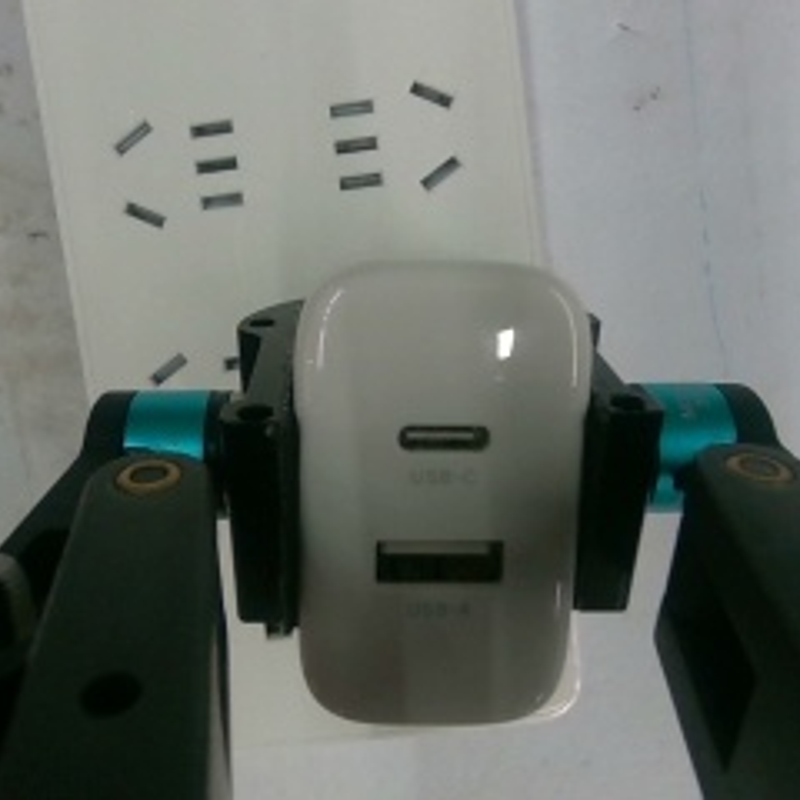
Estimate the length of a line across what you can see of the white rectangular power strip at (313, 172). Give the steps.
Physical size ≈ 8.5 cm
Edges: (61, 203), (531, 147)
Size in pixels = √((531 − 61)² + (203 − 147)²) = 473 px
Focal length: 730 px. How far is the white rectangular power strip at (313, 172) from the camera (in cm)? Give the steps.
Distance = focal length × physical size / size in pixels = 730 × 8.5 / 473 = 13.1 cm
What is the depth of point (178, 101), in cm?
12.9
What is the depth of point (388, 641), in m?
0.092
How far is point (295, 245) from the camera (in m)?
0.131
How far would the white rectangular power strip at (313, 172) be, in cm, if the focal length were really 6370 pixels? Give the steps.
Distance = focal length × physical size / size in pixels = 6370 × 8.5 / 473 = 114.5 cm
